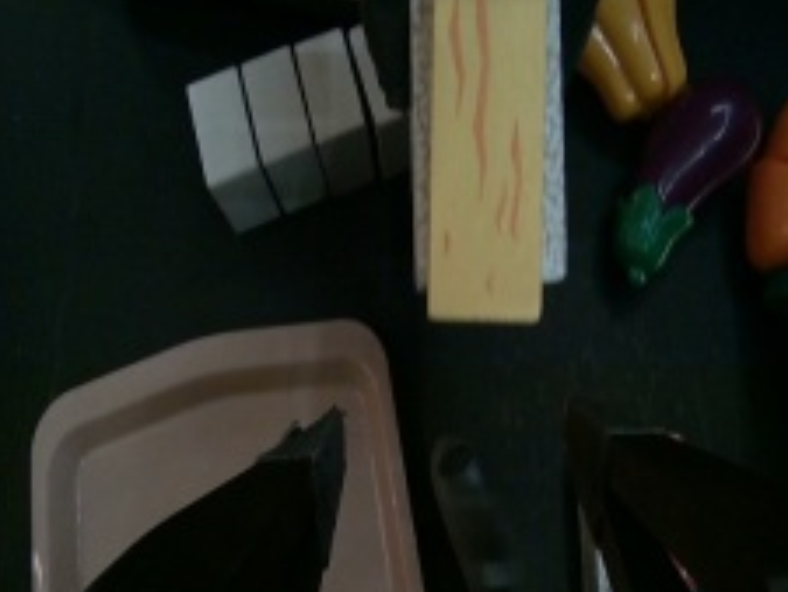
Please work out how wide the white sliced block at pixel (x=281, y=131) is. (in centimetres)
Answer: about 1.9 cm
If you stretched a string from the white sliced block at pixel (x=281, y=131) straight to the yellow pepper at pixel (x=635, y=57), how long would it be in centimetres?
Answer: about 15.3 cm
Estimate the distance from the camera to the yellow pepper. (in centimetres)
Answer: about 23.7 cm
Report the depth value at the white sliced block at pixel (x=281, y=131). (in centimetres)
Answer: about 22.0 cm
